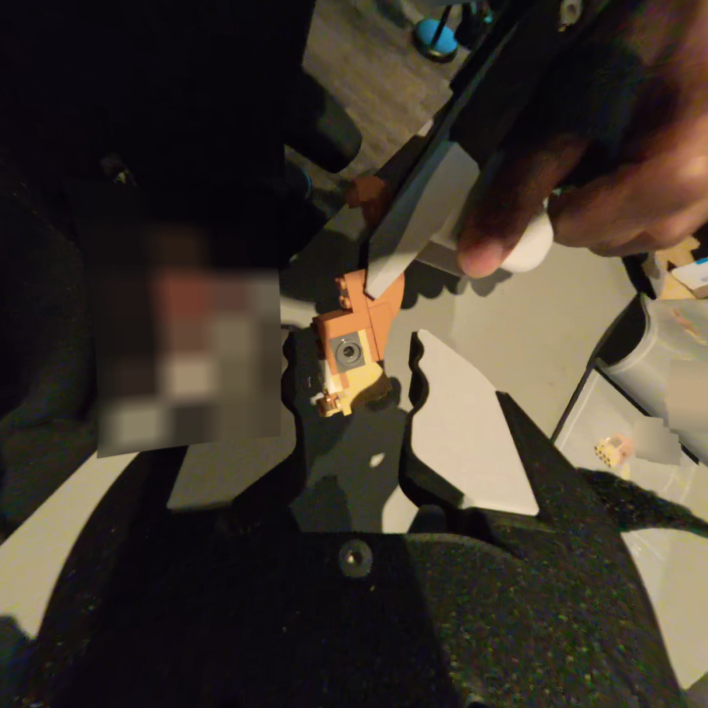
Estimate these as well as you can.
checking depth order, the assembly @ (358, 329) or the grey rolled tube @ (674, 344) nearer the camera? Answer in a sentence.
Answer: Comparing how far the assembly @ (358, 329) and the grey rolled tube @ (674, 344) are from the camera, the nearer is the assembly.
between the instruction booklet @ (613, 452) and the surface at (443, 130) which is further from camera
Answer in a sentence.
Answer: Out of the instruction booklet @ (613, 452) and the surface at (443, 130), the one further from the camera is the instruction booklet @ (613, 452).
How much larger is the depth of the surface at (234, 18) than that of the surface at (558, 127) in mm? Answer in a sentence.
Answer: Subtracting the depth of the surface at (558, 127) from that of the surface at (234, 18) gives 77 millimetres.
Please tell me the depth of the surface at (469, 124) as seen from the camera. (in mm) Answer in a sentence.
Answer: Judging by eye, the surface at (469, 124) is 88 millimetres from the camera.
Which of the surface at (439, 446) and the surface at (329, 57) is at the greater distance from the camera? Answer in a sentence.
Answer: Of the surface at (439, 446) and the surface at (329, 57), the more distant from the viewpoint is the surface at (329, 57).
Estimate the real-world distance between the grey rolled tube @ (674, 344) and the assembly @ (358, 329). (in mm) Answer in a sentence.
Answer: distance from the grey rolled tube @ (674, 344) to the assembly @ (358, 329) is roughly 275 millimetres
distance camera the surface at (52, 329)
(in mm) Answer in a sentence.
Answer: The range from the camera to the surface at (52, 329) is 175 millimetres.
